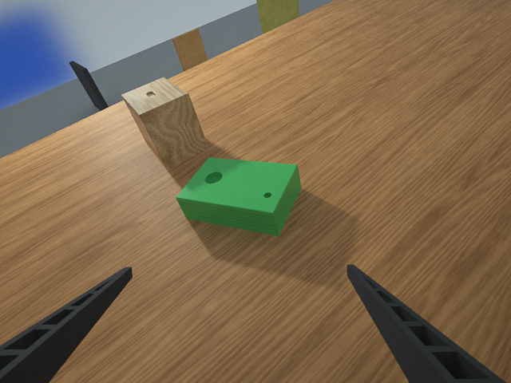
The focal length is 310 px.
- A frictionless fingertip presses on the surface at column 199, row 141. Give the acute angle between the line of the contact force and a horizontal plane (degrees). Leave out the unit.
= 0
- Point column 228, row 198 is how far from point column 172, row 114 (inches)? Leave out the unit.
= 5.5
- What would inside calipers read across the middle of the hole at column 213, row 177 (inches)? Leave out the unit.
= 0.7
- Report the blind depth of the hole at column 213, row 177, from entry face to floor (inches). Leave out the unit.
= 0.2
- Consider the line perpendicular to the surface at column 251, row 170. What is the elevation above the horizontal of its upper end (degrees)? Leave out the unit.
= 90
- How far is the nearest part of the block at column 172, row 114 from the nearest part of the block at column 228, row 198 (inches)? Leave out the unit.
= 2.5
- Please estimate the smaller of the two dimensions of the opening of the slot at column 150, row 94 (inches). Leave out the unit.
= 0.3
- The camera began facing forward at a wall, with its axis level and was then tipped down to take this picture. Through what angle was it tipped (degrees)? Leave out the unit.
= 40
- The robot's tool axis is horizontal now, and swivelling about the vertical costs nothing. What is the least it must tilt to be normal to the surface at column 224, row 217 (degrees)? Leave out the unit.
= 0
